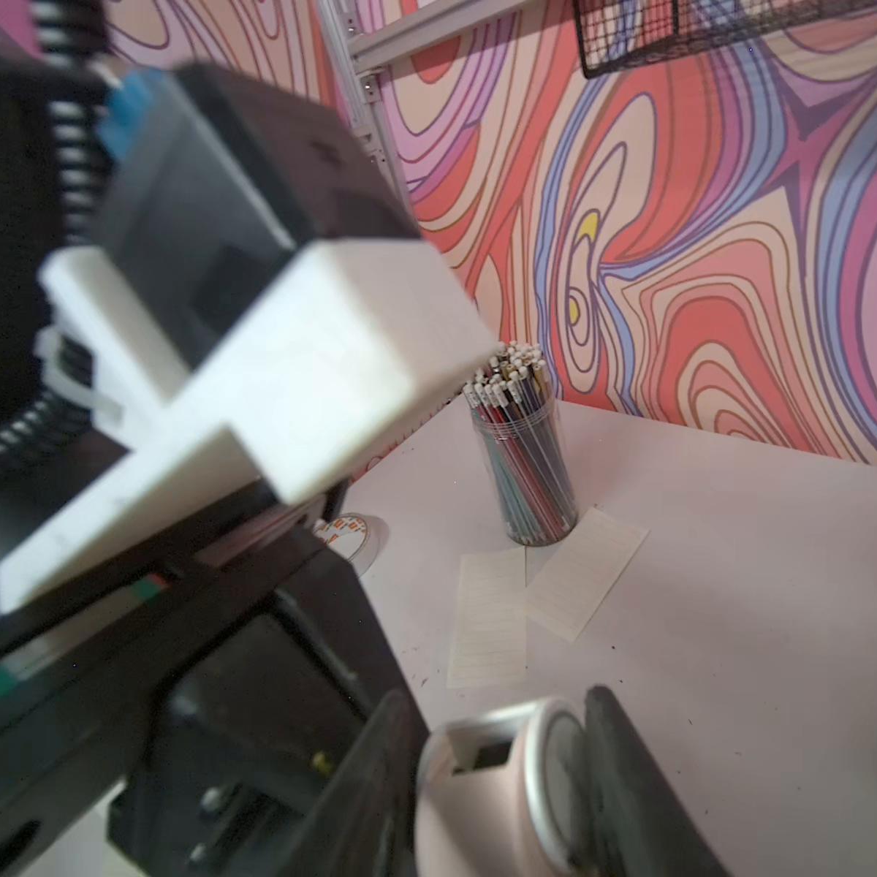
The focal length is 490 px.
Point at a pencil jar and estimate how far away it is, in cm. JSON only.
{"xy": [511, 394], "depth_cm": 42.5}
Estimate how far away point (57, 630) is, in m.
0.08
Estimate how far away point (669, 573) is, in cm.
46.0
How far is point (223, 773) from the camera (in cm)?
9.1
